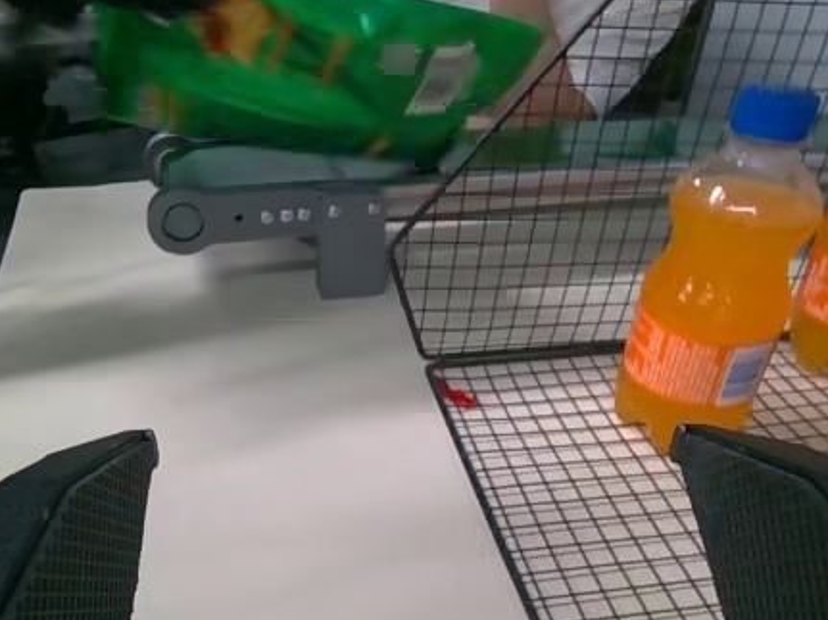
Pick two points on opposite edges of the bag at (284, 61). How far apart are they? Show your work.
True size ≈ 22.7 cm
Endpoints: (98, 20), (490, 107)
Apparent size = √((490 − 98)² + (107 − 20)²) = 402 px
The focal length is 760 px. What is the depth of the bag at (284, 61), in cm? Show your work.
Depth = focal length × true size / apparent size = 760 × 22.7 / 402 = 42.9 cm
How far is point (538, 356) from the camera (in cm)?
42.1
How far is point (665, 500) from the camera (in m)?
0.333
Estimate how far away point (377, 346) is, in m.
0.431
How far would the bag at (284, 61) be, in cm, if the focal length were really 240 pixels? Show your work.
Depth = focal length × true size / apparent size = 240 × 22.7 / 402 = 13.6 cm
